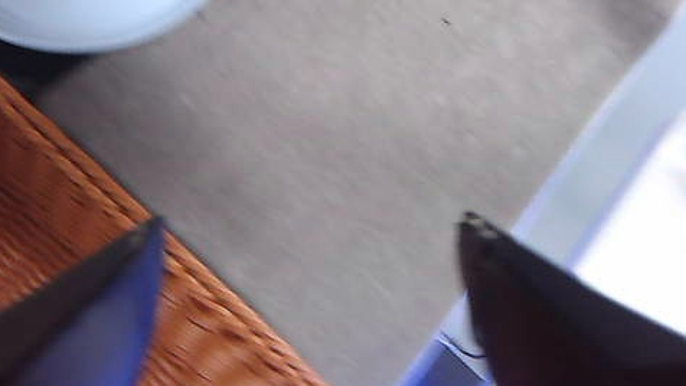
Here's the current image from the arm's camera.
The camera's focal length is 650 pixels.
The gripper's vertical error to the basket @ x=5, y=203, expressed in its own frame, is 11.2 centimetres down.
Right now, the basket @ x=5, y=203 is 29.9 centimetres from the gripper tips.
